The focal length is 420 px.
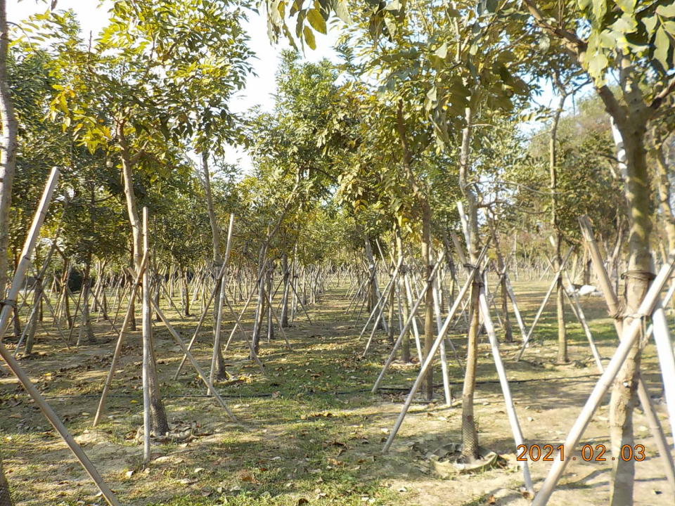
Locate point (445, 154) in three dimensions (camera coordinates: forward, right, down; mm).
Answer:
(10094, 2583, -2347)

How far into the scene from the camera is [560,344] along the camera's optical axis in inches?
386

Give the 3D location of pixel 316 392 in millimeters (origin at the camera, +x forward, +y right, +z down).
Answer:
(7969, -392, 2637)

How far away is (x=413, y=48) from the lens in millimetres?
3418

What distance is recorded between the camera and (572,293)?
952cm

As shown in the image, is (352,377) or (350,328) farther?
(350,328)

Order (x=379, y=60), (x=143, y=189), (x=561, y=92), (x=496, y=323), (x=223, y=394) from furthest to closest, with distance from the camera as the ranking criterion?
(x=496, y=323) > (x=143, y=189) > (x=223, y=394) > (x=561, y=92) > (x=379, y=60)

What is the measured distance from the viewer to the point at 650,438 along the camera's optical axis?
5.47 meters

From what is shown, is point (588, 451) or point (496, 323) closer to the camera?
point (588, 451)

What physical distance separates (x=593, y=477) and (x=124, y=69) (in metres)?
7.71

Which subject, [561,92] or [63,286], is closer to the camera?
[561,92]

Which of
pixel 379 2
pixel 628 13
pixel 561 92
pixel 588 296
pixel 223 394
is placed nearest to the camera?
pixel 628 13

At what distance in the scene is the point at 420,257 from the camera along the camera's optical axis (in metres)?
20.0

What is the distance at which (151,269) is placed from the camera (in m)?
18.0

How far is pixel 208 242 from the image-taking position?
58.2ft

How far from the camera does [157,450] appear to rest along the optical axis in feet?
17.9

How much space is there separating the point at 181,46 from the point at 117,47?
1.09 meters

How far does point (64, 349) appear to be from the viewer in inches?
490

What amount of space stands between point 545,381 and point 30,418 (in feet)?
30.2

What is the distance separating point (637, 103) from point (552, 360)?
8.39 metres

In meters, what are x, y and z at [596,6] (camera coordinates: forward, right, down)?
(1.84, 1.13, -1.07)

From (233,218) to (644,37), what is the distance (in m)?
6.64

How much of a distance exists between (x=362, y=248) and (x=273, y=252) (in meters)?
7.83
